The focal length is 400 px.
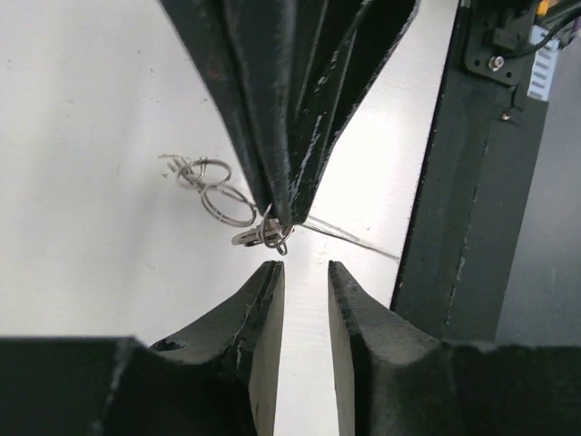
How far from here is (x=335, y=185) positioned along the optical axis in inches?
14.61

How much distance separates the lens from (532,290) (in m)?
0.430

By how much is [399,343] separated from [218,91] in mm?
73

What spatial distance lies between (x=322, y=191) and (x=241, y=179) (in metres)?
0.076

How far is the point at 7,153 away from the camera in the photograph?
31.3 centimetres

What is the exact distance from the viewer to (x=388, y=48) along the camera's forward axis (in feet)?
0.390

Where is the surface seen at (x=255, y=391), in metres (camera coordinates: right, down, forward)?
(-0.007, 0.035, 0.079)

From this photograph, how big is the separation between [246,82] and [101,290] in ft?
0.977

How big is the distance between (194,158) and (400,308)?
24.7cm

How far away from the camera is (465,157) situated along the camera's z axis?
1.304 ft

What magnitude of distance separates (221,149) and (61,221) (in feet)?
0.465

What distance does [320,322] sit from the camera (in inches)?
14.91

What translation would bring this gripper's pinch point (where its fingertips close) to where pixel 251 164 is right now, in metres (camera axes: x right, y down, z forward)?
(-0.017, -0.035, -0.035)

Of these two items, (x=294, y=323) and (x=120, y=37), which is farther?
(x=294, y=323)

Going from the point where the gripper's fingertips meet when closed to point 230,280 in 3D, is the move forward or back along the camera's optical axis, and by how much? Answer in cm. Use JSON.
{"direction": "forward", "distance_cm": 20.8}

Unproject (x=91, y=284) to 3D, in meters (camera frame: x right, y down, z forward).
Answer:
(-0.165, 0.055, 0.333)

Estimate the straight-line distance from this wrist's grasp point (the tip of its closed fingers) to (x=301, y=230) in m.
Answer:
0.219

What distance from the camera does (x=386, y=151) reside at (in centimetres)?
37.9

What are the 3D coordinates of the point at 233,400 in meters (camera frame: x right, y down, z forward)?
(-0.009, 0.028, 0.061)

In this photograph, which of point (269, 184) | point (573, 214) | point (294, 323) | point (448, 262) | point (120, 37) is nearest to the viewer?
point (269, 184)

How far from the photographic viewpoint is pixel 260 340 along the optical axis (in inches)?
3.35

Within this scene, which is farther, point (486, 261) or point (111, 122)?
point (486, 261)

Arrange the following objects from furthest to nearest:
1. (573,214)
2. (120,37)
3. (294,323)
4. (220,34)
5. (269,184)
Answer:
1. (573,214)
2. (294,323)
3. (120,37)
4. (269,184)
5. (220,34)

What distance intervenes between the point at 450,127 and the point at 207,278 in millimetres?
279

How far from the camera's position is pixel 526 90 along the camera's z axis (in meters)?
0.407

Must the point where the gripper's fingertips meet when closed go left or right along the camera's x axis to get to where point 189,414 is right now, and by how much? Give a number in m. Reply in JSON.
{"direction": "left", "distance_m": 0.018}

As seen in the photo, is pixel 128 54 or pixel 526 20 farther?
pixel 526 20
